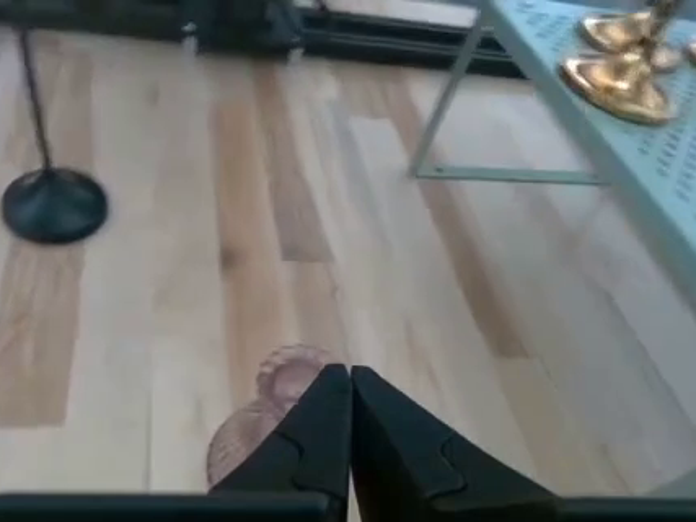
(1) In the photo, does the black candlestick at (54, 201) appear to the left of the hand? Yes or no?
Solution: yes
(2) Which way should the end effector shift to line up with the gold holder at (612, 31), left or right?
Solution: Right, I think.
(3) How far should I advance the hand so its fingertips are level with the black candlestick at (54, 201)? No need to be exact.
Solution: Roughly 25 centimeters.
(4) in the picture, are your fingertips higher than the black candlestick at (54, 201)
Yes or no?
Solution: No.
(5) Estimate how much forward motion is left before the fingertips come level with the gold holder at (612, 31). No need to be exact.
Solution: Roughly 26 centimeters.
